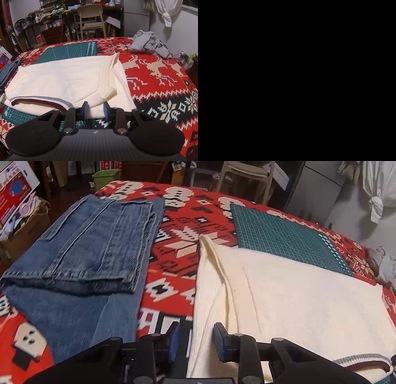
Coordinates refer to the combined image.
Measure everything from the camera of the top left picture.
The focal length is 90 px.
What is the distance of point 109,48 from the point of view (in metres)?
0.376

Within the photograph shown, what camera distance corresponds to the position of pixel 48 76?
24.5cm

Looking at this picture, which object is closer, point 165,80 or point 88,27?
point 165,80

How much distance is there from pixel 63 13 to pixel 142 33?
1.568 m

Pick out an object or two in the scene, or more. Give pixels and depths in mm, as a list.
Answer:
- red patterned cover (160, 76): 216 mm
- maroon-and-grey striped collar (40, 100): 180 mm

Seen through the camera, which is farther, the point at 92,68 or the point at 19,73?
the point at 19,73

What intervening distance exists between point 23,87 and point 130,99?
12.03 inches

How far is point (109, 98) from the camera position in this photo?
0.179 m

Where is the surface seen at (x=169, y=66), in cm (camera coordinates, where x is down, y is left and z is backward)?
(-5.5, -27.1, -24.9)

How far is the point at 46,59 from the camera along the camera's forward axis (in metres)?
0.372

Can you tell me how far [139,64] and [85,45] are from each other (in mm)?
276

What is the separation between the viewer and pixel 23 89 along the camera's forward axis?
220 millimetres

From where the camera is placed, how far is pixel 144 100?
0.175m

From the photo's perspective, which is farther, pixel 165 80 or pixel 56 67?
pixel 56 67

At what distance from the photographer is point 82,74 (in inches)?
9.24

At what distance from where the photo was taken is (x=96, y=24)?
116.9 cm

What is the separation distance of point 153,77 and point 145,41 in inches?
6.70

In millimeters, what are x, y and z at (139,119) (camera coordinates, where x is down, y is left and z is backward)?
(31, -36, -64)
